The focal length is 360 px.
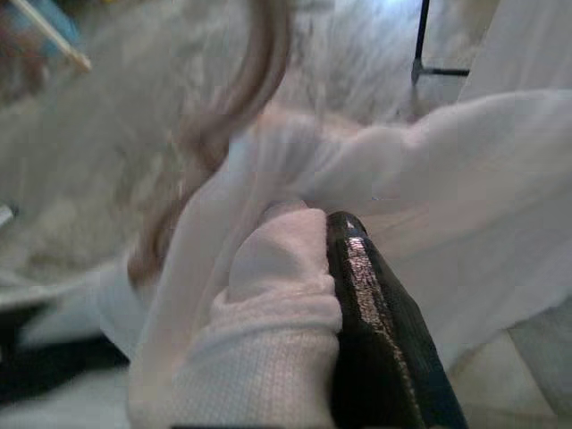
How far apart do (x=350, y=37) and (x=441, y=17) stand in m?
0.283

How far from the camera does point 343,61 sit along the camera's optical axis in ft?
3.676

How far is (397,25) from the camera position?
114.6 centimetres

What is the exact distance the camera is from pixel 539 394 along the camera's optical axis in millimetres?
638

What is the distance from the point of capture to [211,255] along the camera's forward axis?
0.085 metres

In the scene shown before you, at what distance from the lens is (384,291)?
6.2cm

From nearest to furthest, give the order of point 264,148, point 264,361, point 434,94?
point 264,361, point 264,148, point 434,94

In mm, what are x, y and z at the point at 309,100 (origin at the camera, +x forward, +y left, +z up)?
(1068, -70, 327)

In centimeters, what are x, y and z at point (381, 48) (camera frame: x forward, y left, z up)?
(111.0, -29.5, 50.1)

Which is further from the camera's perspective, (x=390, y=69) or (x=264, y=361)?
(x=390, y=69)

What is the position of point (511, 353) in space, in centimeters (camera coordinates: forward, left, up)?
(67.1, -42.3, -26.8)

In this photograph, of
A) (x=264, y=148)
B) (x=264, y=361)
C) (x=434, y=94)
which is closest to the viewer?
(x=264, y=361)

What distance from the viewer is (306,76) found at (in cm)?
112.3

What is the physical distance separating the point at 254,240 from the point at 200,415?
33 millimetres

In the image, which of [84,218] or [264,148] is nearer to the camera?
[264,148]

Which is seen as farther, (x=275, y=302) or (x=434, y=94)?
(x=434, y=94)

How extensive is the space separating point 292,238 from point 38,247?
1169mm

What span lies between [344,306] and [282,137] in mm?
52

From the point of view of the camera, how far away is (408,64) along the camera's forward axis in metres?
1.050

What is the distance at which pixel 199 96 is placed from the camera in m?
1.183

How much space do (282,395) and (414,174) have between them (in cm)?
7.7

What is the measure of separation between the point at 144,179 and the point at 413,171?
1047 mm

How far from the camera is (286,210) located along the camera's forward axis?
9.4cm
